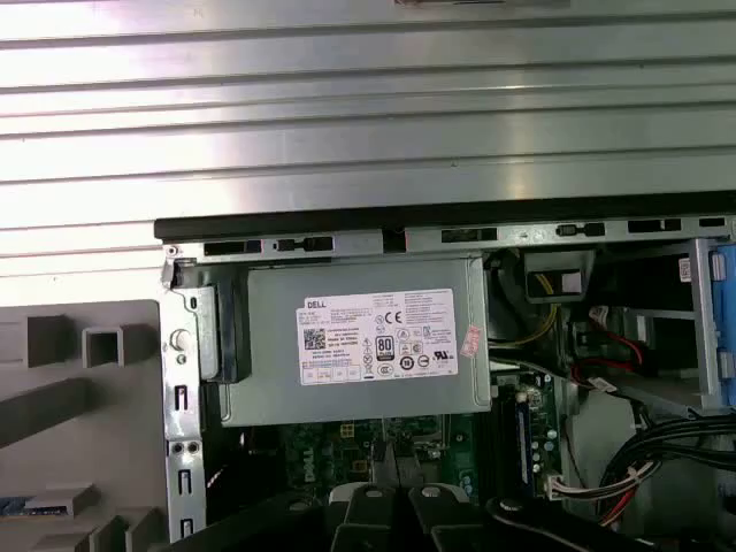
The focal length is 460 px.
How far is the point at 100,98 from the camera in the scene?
384mm

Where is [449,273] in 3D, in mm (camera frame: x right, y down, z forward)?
(40, -4, 225)

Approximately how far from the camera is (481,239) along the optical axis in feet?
0.71

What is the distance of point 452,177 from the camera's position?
389mm

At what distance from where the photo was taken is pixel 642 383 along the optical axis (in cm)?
28.3

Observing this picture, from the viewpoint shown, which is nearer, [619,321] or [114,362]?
[619,321]

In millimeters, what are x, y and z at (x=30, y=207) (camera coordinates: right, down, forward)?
(-285, -63, 379)

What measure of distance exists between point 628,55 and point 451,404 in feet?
1.20

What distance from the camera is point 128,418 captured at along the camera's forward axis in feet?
1.21

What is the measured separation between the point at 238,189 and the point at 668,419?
14.68 inches

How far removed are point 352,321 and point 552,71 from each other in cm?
31.5

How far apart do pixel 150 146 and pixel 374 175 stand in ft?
0.63

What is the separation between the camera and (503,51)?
0.39 metres

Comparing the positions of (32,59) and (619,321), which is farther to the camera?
(32,59)

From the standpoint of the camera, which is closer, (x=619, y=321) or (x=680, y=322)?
(x=680, y=322)

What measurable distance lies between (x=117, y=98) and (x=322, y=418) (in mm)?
336

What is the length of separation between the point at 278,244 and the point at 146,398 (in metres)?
0.24

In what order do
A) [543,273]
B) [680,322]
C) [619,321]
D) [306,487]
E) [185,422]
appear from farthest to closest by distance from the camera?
[306,487] > [619,321] > [680,322] > [543,273] > [185,422]

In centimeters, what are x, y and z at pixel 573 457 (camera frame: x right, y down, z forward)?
(16.5, 14.1, 36.3)

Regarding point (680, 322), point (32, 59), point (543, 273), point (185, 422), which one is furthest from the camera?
point (32, 59)

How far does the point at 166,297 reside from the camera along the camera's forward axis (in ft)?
0.68

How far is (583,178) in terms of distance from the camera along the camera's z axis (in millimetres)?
392

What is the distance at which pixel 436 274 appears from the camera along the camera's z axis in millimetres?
225
